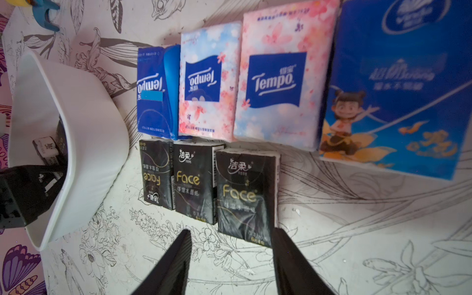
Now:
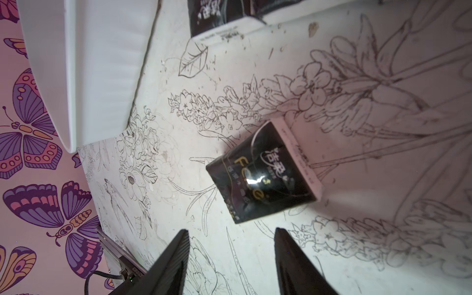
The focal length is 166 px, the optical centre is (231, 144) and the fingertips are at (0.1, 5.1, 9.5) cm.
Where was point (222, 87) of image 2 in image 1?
[165, 219]
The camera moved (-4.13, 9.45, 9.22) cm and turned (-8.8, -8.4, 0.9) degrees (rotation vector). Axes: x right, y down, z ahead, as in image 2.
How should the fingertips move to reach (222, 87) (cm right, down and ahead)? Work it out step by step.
Same point in image 1: (165, 219)
Lens distortion: small, but non-square pixels can throw off triangulation
Depth ≈ 12.8 cm
Right of the camera ≈ -0.7 cm
Down from the camera ≈ -4.1 cm
From the fingertips = (right, down, depth) - fingertips = (-0.7, -4.1, 12.8) - (0.1, 5.1, 9.5) = (-0.8, -9.2, 3.3) cm
Would closing now pinch that exact spot? no
